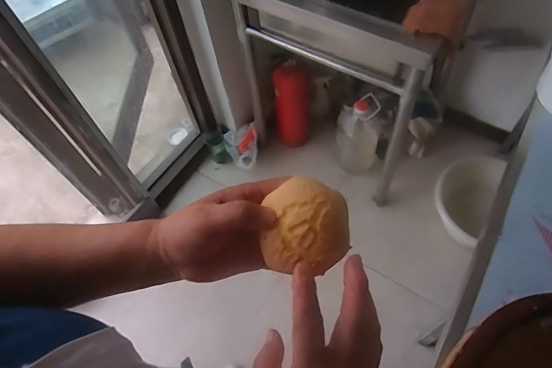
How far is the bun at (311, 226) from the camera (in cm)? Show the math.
Opposite edges: (313, 178), (313, 275)
True span ~ 7.5 cm
Span in pixels = 275 - 178 = 97 px
Focal length ~ 390 px
Distance = focal length * true span / span in pixels = 390 * 7.5 / 97 = 30.2 cm
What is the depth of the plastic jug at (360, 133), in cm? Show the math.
Opposite edges: (364, 95), (360, 174)
True span ~ 30.6 cm
Span in pixels = sqrt((364 - 360)**2 + (174 - 95)**2) = 79 px
Distance = focal length * true span / span in pixels = 390 * 30.6 / 79 = 151.1 cm
